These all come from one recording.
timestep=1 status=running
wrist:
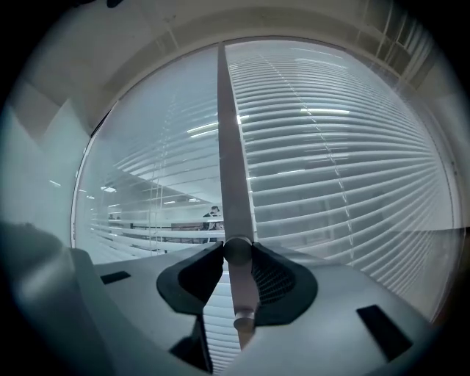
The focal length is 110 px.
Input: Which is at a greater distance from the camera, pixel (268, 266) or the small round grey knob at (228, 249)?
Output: The small round grey knob at (228, 249)
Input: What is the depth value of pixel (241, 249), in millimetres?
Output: Roughly 107 mm
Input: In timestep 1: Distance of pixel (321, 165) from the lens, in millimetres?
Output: Roughly 143 mm
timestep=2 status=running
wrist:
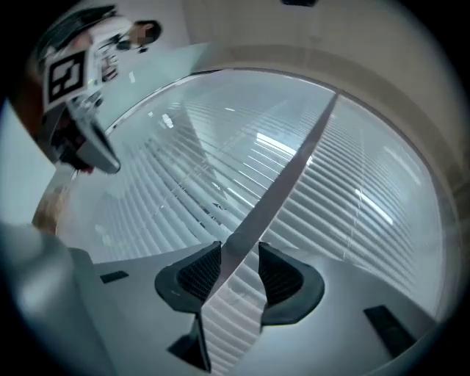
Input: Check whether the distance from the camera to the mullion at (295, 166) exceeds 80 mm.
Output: Yes
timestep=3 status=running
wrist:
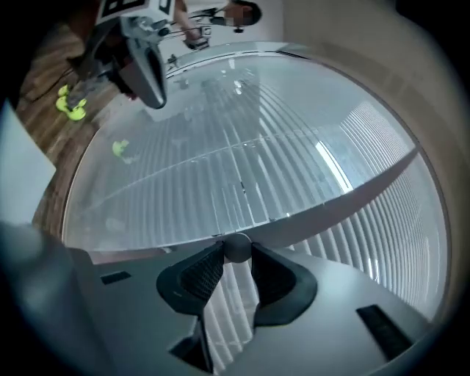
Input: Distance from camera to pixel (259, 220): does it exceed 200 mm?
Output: No
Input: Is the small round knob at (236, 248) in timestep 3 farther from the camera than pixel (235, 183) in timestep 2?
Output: No
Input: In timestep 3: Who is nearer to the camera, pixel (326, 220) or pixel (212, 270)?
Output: Pixel (212, 270)
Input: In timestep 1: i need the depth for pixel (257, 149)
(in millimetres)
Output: Roughly 165 mm
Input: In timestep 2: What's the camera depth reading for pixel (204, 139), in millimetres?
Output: Roughly 271 mm
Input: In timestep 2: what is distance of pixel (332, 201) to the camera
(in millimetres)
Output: Roughly 157 mm
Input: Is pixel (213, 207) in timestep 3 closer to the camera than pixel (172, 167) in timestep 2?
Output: Yes
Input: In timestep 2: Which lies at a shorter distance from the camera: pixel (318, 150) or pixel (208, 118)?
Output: Pixel (318, 150)
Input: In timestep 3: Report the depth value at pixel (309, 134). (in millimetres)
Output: Roughly 196 mm
